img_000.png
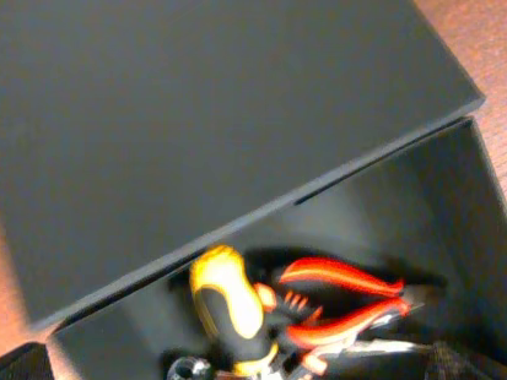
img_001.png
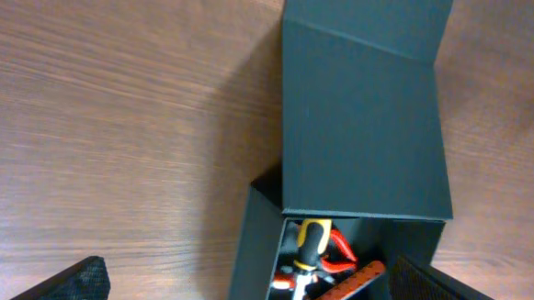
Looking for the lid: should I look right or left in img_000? left
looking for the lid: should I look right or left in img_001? right
